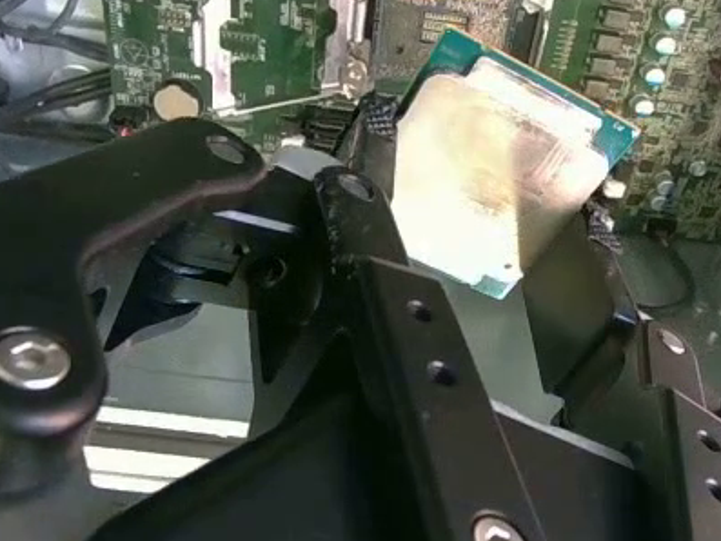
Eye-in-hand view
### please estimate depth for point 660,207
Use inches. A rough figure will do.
Approximately 13 inches

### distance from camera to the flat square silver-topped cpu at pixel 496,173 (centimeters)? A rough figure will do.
Approximately 14 centimeters

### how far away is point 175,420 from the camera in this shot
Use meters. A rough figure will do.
Approximately 0.24 meters

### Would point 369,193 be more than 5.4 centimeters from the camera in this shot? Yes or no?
Yes

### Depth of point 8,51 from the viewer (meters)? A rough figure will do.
Approximately 0.34 meters

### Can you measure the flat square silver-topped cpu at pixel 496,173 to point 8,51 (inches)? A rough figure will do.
Approximately 11 inches

